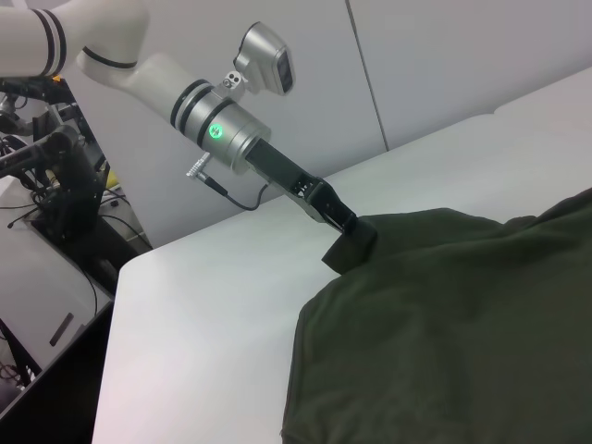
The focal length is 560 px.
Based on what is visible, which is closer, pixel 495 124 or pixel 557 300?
pixel 557 300

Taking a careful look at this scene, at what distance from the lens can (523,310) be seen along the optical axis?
42.8 centimetres

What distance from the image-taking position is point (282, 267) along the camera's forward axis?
2.066 ft

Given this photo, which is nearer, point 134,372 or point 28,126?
point 134,372

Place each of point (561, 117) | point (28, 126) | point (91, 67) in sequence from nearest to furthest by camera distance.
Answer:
point (91, 67) < point (561, 117) < point (28, 126)

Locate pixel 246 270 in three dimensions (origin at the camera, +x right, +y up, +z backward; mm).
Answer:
(-64, -55, -653)

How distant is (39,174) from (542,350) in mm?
1313

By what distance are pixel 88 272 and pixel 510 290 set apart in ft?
4.673

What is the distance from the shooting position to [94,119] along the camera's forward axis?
749mm

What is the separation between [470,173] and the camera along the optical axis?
67.7 cm

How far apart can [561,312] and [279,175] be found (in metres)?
0.256

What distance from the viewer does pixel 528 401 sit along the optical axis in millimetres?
355

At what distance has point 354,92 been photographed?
82.8 cm

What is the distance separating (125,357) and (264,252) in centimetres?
19.7

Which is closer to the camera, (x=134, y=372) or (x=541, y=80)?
(x=134, y=372)

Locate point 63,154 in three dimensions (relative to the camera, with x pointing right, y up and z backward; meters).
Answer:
(-0.586, 0.172, -1.392)

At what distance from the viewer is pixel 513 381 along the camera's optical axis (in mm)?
373

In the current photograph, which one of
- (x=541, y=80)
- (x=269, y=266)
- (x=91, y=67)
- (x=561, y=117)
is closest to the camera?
(x=91, y=67)

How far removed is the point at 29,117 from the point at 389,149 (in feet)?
3.805

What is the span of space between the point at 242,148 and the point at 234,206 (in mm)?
344

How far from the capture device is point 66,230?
152.0cm

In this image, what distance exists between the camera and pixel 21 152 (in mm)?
1363

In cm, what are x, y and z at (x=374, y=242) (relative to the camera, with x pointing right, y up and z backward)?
(7.3, -1.9, -56.3)
